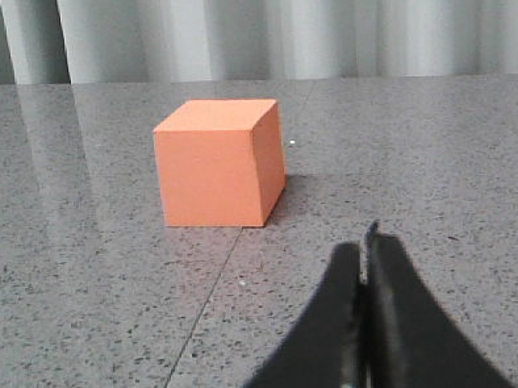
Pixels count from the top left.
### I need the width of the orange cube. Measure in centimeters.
8.3 centimeters

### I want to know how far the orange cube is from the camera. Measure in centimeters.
38.0 centimeters

